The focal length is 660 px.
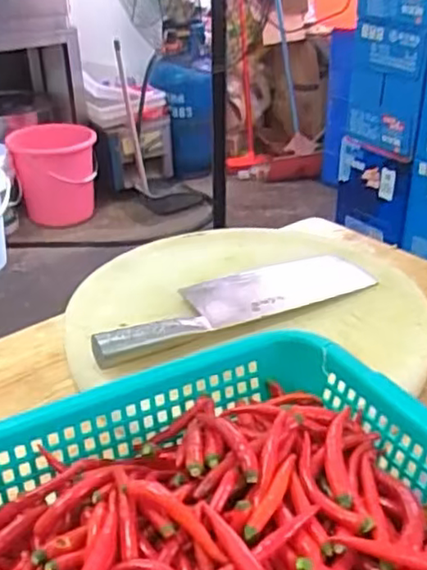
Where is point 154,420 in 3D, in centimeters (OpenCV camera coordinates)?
(-4.2, 9.7, 46.9)

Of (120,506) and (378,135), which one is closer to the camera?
(120,506)

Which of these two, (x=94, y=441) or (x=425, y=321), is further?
(x=425, y=321)

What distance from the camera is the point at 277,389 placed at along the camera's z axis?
1.623ft

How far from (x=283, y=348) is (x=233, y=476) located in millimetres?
132

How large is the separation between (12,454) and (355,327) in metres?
0.356

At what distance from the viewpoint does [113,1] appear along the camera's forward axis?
8.232ft

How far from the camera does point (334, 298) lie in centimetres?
68.9

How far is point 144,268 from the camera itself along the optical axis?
2.483 ft

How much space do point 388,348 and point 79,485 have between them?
13.17 inches

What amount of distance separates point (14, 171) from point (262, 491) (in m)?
2.518

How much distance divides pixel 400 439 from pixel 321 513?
93 mm

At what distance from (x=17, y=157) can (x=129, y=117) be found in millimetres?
472

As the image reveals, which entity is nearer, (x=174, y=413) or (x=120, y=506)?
(x=120, y=506)

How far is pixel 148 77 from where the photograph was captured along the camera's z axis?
279.1 centimetres

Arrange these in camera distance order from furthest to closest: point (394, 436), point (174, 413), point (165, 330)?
point (165, 330)
point (174, 413)
point (394, 436)

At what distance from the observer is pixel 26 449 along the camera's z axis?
42.6cm

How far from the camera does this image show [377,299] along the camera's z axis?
686mm

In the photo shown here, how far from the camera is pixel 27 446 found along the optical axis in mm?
425

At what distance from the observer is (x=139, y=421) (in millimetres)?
463

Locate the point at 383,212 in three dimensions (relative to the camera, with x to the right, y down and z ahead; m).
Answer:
(0.438, -0.186, 1.691)

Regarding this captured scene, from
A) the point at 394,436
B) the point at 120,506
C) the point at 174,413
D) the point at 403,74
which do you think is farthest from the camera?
the point at 403,74

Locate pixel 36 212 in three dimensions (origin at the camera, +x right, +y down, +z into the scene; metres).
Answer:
(-0.734, -0.300, 2.764)
